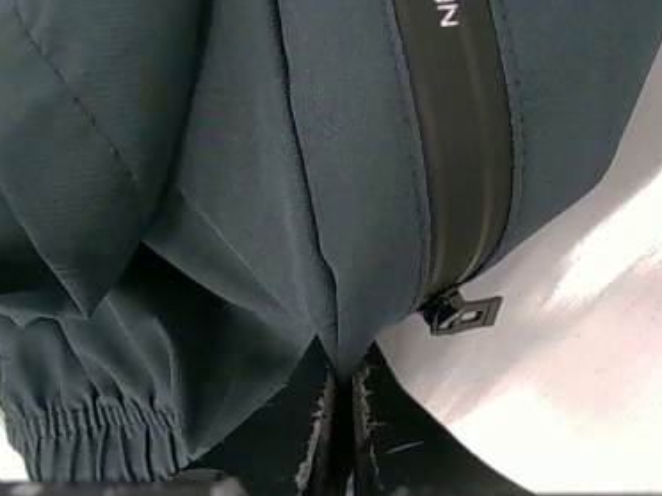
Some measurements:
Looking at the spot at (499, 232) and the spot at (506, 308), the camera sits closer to the spot at (499, 232).
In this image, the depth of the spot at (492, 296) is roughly 0.181 m.
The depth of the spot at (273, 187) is 0.133 m.
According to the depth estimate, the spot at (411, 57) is 0.122 m from the camera.
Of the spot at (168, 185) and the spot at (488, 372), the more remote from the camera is the spot at (488, 372).
